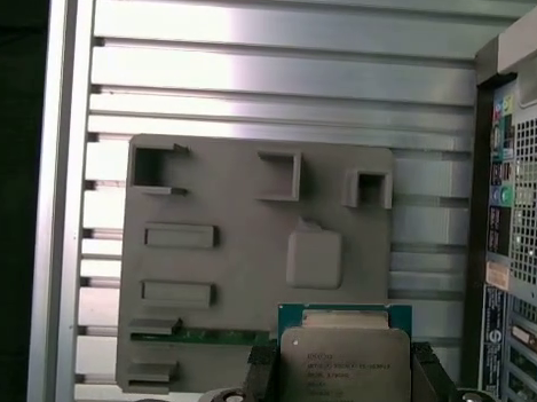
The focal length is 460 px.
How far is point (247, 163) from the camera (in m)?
0.373
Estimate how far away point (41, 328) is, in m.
0.370
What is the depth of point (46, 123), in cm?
37.1
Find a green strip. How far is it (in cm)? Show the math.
Location: (184, 335)
Endpoints: (133, 333), (268, 338)
Size in pixels = sqrt((268 - 133)^2 + (338 - 333)^2) = 135 px
Actual size ≈ 10.3 cm
Depth = focal length * actual size / size in pixels = 460 * 10.3 / 135 = 35.1 cm
